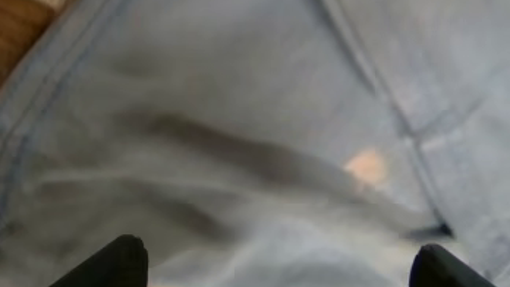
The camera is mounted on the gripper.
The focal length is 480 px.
From this vantage point, how far off is the fabric seen at 348,68? Use a full sentence.
Along the camera's viewing axis, the fabric seen at 348,68 is 141 millimeters out.

Sideways and up-down adjustment to point the claw at the fabric seen at 348,68? Use a full sentence.
The horizontal and vertical correction to target the fabric seen at 348,68 is 20 millimeters right and 17 millimeters up.

